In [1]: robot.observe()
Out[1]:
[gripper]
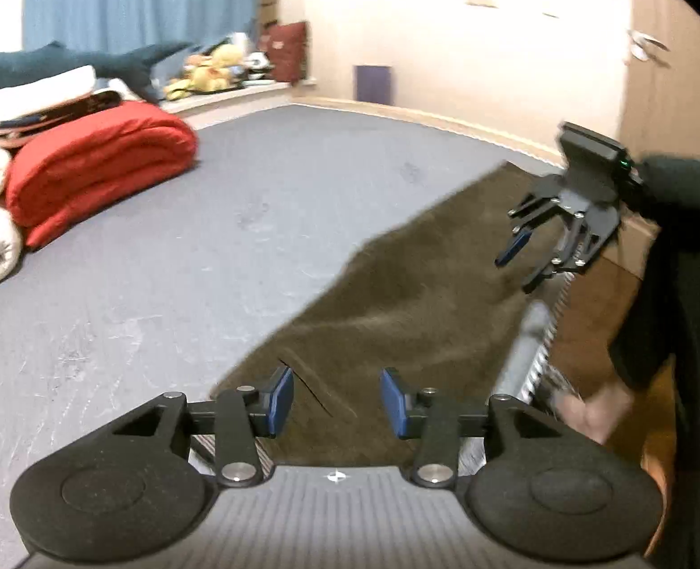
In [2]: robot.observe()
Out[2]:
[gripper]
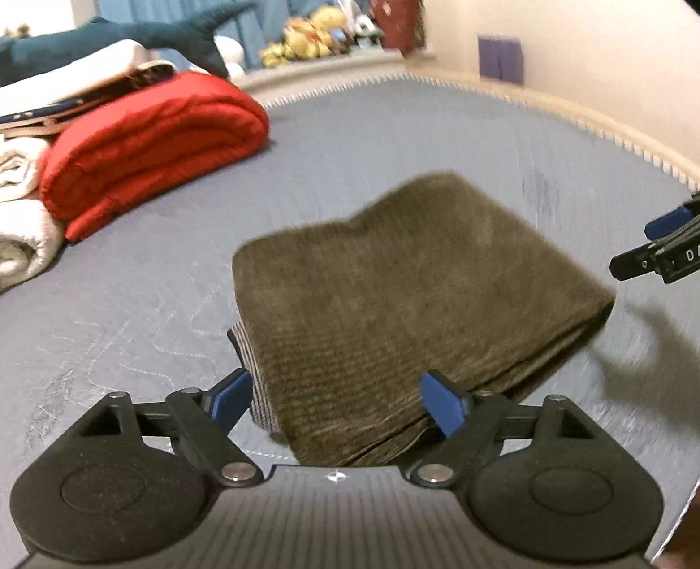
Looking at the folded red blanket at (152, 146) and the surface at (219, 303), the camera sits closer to the surface at (219, 303).
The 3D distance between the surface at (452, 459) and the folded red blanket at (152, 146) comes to 820 mm.
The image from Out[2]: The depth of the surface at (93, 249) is 567 mm.
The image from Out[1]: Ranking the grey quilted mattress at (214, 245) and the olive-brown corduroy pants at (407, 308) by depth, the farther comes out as the grey quilted mattress.
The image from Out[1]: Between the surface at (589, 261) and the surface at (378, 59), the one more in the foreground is the surface at (589, 261).
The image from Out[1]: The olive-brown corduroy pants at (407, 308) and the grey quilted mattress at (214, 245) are 348 mm apart.
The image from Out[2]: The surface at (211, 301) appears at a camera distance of 383 mm.
